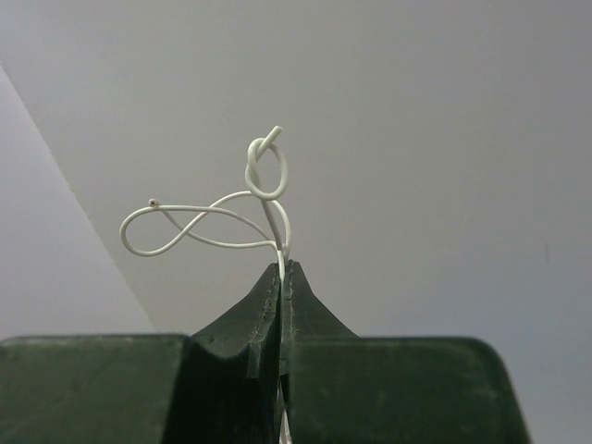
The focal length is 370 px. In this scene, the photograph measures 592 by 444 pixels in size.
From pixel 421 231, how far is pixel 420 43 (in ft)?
0.62

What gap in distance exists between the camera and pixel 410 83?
35.0 cm

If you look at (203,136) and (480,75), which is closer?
(480,75)

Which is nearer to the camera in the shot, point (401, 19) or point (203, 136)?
point (401, 19)

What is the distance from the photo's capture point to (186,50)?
1.422ft

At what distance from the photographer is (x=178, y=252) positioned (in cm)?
59.5

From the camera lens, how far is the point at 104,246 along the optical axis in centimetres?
65.5

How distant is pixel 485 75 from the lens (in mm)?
321

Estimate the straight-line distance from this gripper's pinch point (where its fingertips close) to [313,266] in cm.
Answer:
34.5

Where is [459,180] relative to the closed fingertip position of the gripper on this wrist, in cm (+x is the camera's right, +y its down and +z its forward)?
(16.8, -6.4, 21.8)

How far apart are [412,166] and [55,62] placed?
52.1 cm

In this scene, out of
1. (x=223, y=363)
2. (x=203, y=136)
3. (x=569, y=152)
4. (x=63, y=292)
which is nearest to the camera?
(x=223, y=363)

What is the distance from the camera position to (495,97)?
325mm

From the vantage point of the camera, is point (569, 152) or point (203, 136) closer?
point (569, 152)

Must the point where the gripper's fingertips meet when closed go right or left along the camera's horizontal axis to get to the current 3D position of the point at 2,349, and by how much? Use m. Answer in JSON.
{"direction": "left", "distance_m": 0.023}

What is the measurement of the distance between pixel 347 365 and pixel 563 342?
0.46 metres

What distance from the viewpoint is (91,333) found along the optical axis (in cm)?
60.1

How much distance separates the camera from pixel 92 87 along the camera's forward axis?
51.6 cm

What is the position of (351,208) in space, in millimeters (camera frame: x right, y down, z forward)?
(63, -19, 432)

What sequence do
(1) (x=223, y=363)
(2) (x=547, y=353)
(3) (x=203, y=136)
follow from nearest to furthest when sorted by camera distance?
(1) (x=223, y=363) < (2) (x=547, y=353) < (3) (x=203, y=136)

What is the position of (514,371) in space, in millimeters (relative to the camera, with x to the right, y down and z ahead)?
(253, 171, 422)

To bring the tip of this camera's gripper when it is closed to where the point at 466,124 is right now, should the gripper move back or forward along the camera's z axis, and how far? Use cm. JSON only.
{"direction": "forward", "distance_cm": 19.4}

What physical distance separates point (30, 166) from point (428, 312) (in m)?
0.63

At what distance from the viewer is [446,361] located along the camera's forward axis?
0.03 m

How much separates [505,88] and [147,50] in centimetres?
40.8

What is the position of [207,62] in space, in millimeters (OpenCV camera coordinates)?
(-107, -192, 429)

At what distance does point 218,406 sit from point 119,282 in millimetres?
694
